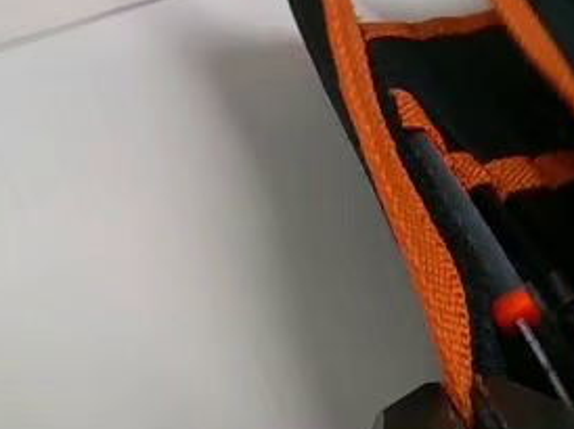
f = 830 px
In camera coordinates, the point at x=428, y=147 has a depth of 15 centimeters.
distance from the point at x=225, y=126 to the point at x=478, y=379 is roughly 13 centimeters
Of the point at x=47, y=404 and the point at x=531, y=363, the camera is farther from the point at x=47, y=404.
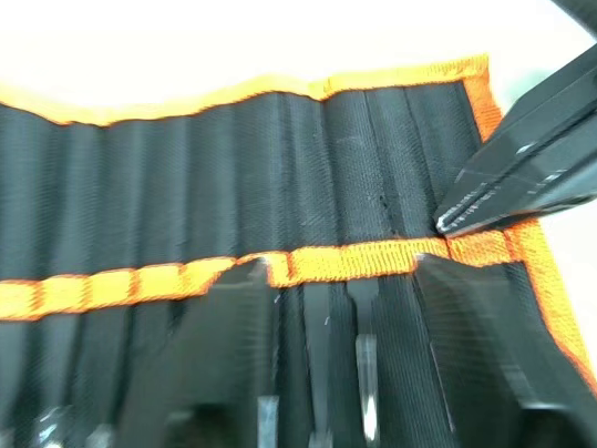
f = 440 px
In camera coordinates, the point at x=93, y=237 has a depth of 13 centimeters.
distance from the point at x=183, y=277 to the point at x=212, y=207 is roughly 2 centimeters
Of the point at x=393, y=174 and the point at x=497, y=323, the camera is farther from the point at x=393, y=174.
